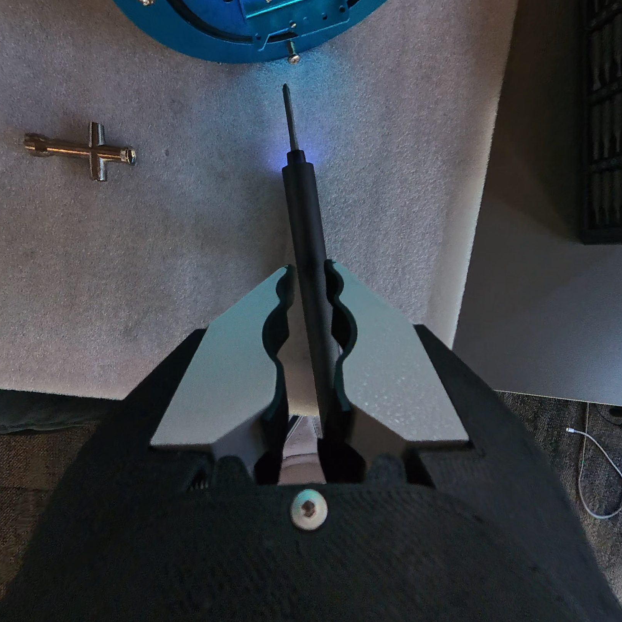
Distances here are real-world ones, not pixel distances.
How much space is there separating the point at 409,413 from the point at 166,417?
5.5 cm

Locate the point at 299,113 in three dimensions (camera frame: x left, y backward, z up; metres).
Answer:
(0.005, -0.157, 0.104)

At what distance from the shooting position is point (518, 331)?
0.192 meters

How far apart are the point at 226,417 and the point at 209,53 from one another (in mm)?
152

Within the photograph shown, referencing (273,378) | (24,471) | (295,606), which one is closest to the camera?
(295,606)

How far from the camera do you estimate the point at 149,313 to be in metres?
0.170

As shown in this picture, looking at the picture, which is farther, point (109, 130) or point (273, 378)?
point (109, 130)

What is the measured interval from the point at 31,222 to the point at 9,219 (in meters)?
0.010

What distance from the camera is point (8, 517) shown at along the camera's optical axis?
94.9 centimetres

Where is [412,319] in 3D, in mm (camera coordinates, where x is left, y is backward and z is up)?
(-61, -182, -4)

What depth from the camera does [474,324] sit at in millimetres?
189

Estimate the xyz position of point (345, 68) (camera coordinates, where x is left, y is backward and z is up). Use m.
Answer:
(-0.018, -0.154, 0.127)

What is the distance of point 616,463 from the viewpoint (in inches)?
41.58

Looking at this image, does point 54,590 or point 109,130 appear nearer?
point 54,590

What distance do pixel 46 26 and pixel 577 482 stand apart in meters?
1.542

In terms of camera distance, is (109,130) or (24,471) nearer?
(109,130)

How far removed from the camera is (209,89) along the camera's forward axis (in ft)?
0.496

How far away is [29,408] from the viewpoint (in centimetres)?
32.4

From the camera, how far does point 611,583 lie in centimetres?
113.4

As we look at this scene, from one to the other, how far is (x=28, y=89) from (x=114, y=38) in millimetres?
48

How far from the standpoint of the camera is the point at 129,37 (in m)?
0.144

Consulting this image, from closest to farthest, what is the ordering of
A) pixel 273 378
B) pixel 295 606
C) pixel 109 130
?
pixel 295 606 < pixel 273 378 < pixel 109 130

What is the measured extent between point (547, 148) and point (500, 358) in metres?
0.127
